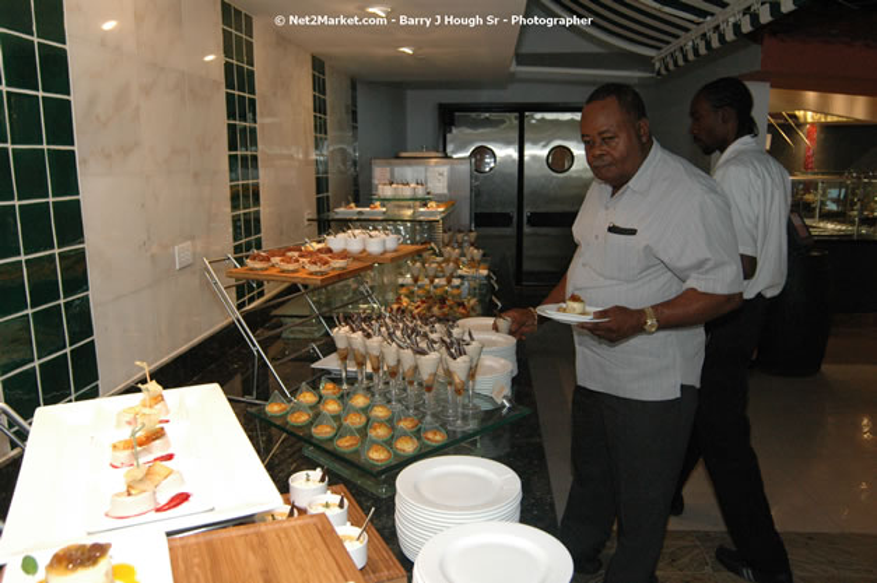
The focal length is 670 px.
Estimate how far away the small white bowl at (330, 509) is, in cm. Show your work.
Opposite edges: (306, 509), (348, 509)
Actual size ≈ 9.4 cm
Size in the image = 348 − 306 = 42 px
Distance from the camera = focal length × actual size ÷ size in the image = 670 × 9.4 ÷ 42 = 150.0 cm
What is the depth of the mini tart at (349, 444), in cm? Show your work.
Opposite edges: (334, 443), (361, 443)
Actual size ≈ 7.6 cm
Size in the image = 361 − 334 = 27 px
Distance from the camera = focal length × actual size ÷ size in the image = 670 × 7.6 ÷ 27 = 188.6 cm
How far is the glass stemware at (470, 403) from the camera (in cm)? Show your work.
Opposite edges: (474, 340), (472, 426)
Actual size ≈ 27.3 cm
Size in the image = √((474 − 472)² + (426 − 340)²) = 86 px
Distance from the camera = focal length × actual size ÷ size in the image = 670 × 27.3 ÷ 86 = 212.7 cm
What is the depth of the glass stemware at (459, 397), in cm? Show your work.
Opposite edges: (458, 356), (462, 429)
Actual size ≈ 22.3 cm
Size in the image = √((462 − 458)² + (429 − 356)²) = 73 px
Distance from the camera = focal length × actual size ÷ size in the image = 670 × 22.3 ÷ 73 = 204.7 cm
